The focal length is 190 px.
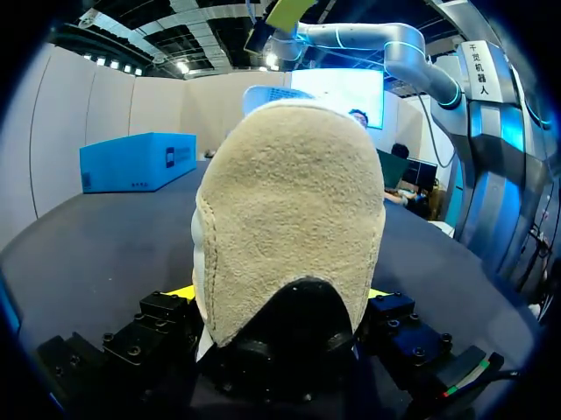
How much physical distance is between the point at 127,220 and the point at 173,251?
0.460 ft

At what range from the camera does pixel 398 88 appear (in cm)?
255.5

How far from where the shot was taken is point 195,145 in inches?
25.24

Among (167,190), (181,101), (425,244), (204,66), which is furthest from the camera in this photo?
(204,66)

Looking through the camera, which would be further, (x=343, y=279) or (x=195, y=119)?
(x=195, y=119)

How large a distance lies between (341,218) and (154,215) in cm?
29.0

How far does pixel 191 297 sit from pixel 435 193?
9.292 feet

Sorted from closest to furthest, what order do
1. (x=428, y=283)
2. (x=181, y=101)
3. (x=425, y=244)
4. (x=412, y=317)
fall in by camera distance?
1. (x=412, y=317)
2. (x=428, y=283)
3. (x=425, y=244)
4. (x=181, y=101)

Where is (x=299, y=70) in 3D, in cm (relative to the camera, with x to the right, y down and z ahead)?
(23.9, -167.0, 166.6)

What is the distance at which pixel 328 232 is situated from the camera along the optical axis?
57 millimetres

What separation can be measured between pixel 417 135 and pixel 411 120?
286 millimetres

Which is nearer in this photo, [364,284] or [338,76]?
[364,284]

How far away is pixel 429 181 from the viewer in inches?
69.49

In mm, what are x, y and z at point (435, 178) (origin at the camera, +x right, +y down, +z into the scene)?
(1957, -442, 1674)

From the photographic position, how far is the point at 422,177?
1881 millimetres

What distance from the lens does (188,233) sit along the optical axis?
0.704 ft

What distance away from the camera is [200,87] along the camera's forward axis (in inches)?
79.67

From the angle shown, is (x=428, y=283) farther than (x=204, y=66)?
No

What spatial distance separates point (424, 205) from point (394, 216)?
2.276 metres

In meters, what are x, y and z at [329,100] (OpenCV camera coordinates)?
(0.533, -1.209, 1.644)

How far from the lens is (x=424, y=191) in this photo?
1909mm

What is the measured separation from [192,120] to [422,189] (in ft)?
10.946

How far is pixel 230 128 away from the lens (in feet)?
7.314
